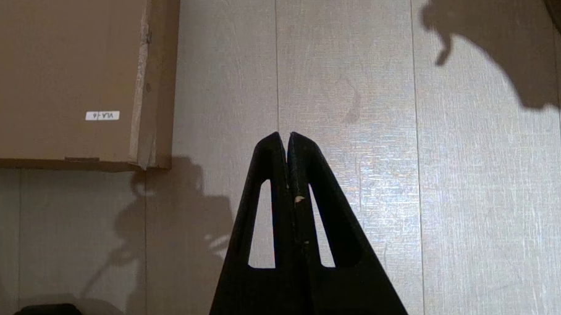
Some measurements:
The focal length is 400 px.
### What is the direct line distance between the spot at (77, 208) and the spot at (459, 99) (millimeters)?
roughly 597 millimeters

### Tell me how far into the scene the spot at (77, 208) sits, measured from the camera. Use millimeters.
roughly 597 millimeters

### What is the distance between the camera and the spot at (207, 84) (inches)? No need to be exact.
roughly 24 inches

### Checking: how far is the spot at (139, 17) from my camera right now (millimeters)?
roughly 467 millimeters

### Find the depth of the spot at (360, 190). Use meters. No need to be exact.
roughly 0.59 meters

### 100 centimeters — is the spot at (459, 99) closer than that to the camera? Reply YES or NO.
YES

